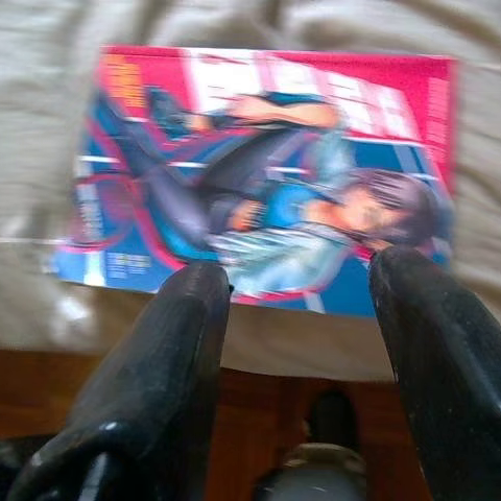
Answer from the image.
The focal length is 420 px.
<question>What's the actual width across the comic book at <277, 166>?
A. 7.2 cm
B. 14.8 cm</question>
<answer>B</answer>
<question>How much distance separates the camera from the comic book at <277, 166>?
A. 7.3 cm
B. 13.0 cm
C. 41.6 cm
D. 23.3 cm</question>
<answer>D</answer>
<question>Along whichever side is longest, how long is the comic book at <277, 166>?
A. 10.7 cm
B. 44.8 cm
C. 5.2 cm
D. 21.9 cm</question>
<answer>D</answer>
